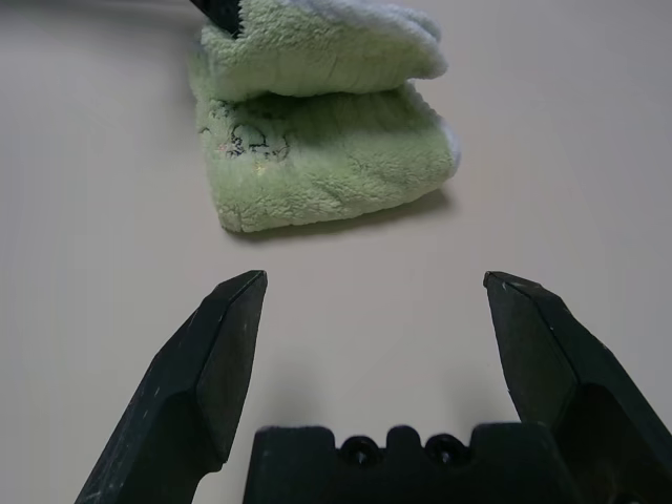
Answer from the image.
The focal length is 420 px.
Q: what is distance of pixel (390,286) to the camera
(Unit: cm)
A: 21.1
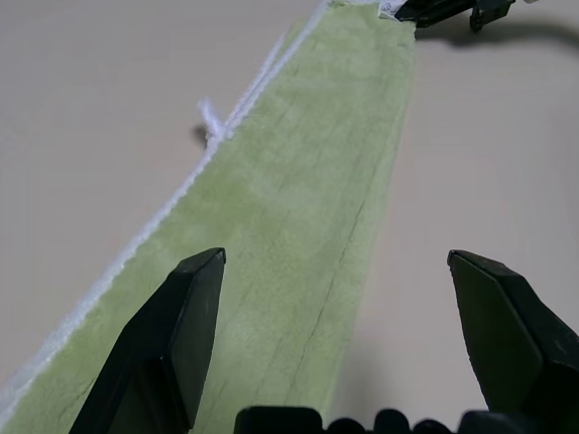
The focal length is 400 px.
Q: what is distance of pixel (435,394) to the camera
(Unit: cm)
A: 18.4
